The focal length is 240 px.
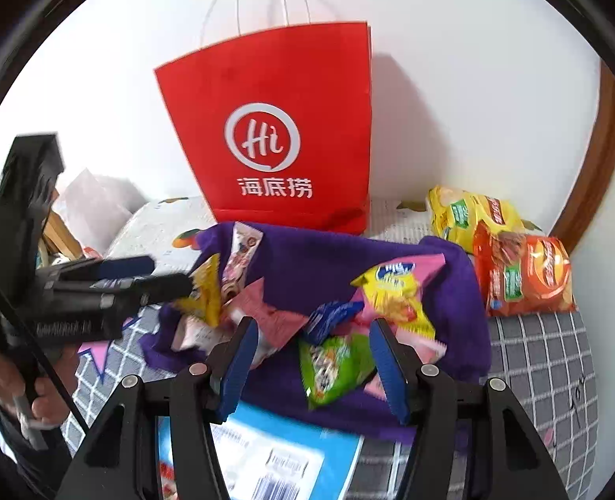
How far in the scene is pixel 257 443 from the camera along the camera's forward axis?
12.9 centimetres

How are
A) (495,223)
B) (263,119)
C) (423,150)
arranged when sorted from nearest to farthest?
(263,119), (495,223), (423,150)

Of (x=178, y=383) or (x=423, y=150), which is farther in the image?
(x=423, y=150)

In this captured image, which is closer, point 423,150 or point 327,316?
point 327,316

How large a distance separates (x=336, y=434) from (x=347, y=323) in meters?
0.116

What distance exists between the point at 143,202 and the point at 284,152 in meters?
0.470

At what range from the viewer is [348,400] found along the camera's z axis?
0.625ft

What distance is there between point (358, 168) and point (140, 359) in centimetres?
35.1

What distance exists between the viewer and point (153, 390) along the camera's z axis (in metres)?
0.063

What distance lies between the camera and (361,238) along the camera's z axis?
0.286 m

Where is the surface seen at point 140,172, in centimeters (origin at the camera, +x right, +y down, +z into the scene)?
(-38.5, -18.1, 44.0)

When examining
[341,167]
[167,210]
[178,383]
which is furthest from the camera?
[167,210]

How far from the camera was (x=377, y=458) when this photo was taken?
151 millimetres

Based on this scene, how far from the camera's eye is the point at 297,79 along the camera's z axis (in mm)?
180

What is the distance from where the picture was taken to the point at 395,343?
0.088 m

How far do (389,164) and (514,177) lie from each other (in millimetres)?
245

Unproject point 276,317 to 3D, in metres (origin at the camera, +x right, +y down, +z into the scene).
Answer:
(-0.029, 0.063, 0.219)

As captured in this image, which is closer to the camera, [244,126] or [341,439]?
[341,439]

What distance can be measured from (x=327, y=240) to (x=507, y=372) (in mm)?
274

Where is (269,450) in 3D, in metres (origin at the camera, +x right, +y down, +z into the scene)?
(-0.028, 0.139, 0.125)

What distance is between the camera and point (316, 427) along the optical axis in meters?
0.139

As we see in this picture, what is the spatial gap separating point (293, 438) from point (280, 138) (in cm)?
26.5

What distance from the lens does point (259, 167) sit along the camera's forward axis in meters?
0.266
